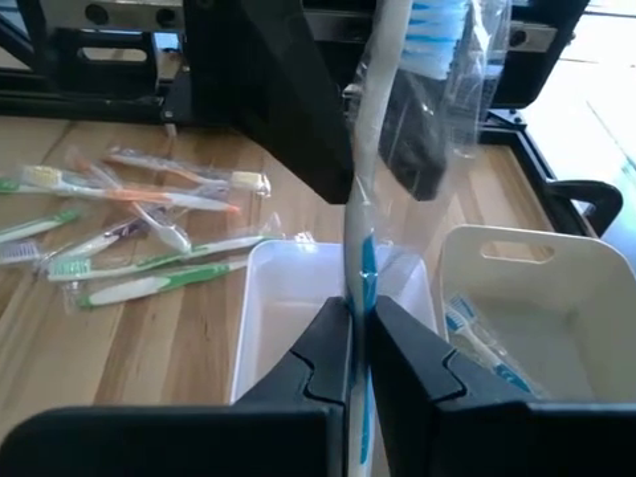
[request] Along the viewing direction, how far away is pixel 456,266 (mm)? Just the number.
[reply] 337
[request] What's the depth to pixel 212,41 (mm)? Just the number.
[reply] 122
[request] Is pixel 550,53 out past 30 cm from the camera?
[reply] no
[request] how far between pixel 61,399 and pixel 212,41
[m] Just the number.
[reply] 0.28
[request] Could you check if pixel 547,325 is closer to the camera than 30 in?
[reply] yes
